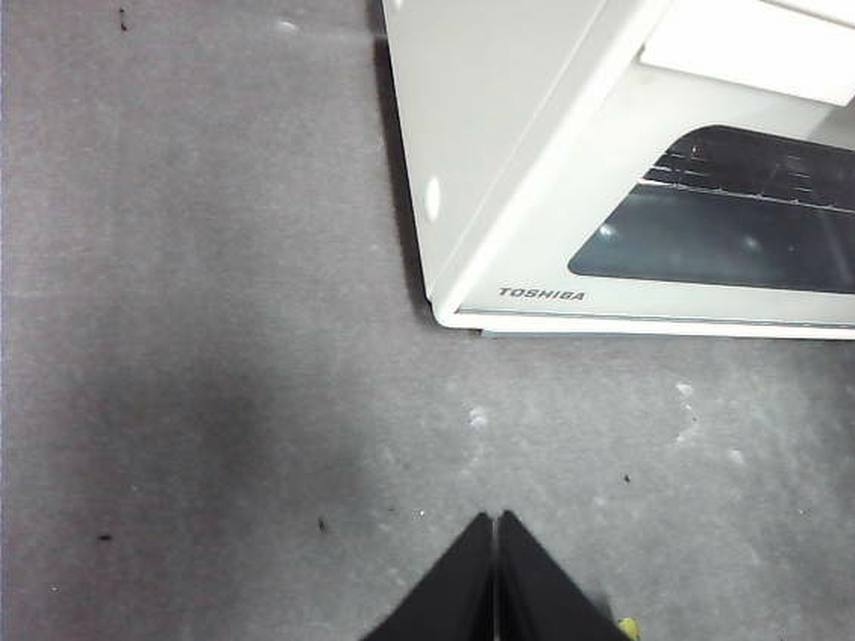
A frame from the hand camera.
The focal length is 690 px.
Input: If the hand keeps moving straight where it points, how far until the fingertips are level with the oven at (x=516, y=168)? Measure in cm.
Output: 12.5 centimetres
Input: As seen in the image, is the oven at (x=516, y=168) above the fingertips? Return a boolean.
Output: True
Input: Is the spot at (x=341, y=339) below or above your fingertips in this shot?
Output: Above
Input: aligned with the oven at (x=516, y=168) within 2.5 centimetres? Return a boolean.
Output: False
